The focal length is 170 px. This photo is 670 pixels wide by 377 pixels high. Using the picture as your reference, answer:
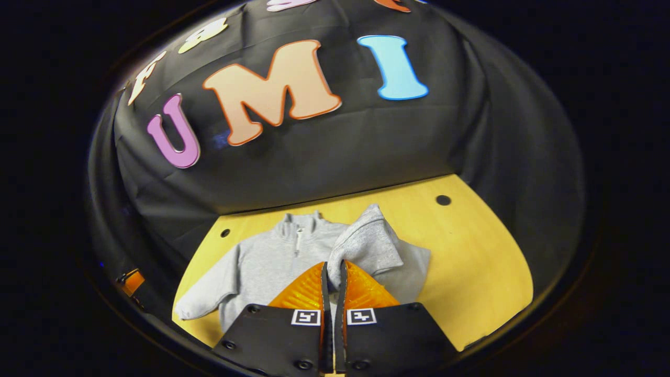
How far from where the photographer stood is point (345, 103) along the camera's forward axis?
43.7 cm

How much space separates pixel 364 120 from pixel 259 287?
23.46 inches

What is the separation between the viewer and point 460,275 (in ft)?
0.789

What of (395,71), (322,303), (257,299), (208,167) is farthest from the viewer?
(208,167)

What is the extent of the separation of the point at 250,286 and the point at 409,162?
648mm

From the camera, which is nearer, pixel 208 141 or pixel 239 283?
pixel 239 283

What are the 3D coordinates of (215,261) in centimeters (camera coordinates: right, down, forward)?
(-41.6, 27.0, 42.3)

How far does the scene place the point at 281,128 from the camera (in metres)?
0.463

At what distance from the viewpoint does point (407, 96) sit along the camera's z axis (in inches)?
16.53

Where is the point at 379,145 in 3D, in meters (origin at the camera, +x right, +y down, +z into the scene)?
(0.140, -0.173, 0.510)

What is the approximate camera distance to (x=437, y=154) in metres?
0.530

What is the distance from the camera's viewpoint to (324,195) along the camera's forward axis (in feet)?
1.983

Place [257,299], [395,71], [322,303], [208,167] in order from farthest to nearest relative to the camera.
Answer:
1. [208,167]
2. [395,71]
3. [257,299]
4. [322,303]

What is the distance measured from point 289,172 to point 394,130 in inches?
15.07

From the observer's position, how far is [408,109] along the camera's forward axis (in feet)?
1.462

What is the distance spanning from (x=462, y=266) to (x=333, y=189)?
484mm

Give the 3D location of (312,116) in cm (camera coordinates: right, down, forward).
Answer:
(-6.9, -25.8, 45.3)

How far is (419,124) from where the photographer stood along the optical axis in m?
0.470

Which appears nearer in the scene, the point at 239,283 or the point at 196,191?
the point at 239,283

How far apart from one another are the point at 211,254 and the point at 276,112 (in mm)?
601

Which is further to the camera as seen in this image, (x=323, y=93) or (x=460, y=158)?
(x=460, y=158)

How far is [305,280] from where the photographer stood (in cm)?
10.5

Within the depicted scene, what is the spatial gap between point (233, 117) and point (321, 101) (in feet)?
0.920
